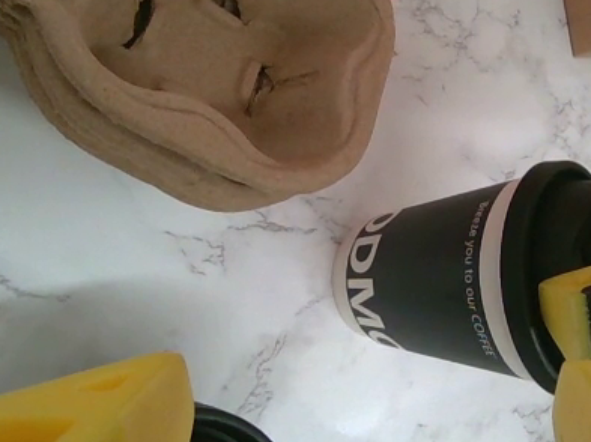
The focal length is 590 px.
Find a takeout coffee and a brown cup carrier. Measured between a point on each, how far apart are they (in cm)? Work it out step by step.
Takeout coffee: pixel (439, 281), depth ≈ 22.6 cm
Brown cup carrier: pixel (191, 41), depth ≈ 20.5 cm
Gap in the image plane ≈ 12.4 cm
Depth gap = 22.6 − 20.5 = 2.1 cm
Straight-line distance = √(gap in the image plane² + depth gap²) = √(12.4² + 2.1²) = 12.6 cm
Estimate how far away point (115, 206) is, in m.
0.214
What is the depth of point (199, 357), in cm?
23.2
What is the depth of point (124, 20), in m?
0.184
